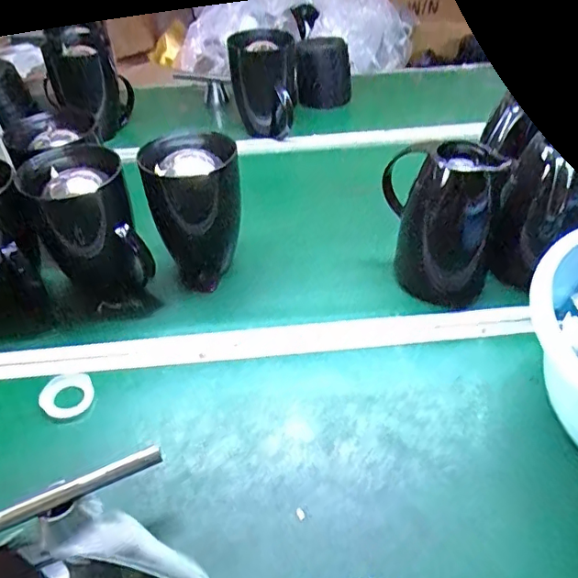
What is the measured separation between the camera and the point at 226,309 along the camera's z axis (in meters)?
0.757

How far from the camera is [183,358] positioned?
68.7cm

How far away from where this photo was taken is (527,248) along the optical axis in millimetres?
740

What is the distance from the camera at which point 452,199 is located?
2.244 ft

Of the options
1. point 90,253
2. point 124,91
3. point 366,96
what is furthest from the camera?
point 366,96

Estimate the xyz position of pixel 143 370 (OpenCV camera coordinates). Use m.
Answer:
(-0.182, 0.101, 0.674)

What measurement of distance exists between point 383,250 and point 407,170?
144 mm

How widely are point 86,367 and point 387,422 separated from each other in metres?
0.378

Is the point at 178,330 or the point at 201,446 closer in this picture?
the point at 201,446

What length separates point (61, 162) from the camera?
72.1 cm

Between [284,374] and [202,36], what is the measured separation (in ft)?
5.570

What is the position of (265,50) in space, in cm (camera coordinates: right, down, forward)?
(-4.6, -47.1, 106.7)

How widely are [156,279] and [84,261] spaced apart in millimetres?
116

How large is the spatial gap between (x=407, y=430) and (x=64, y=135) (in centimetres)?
63.1

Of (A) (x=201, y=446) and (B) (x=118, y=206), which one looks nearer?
(A) (x=201, y=446)

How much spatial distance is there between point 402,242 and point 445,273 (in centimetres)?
7.3

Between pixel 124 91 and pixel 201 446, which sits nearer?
pixel 201 446

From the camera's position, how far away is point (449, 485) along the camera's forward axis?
551mm

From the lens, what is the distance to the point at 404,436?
23.20 inches

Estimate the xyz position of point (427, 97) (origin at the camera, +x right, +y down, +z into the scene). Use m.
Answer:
(0.361, -0.496, 1.400)

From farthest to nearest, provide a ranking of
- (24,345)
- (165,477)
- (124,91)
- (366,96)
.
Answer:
(366,96)
(124,91)
(24,345)
(165,477)

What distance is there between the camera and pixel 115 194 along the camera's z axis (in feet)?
2.313

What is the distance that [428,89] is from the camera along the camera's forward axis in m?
1.390
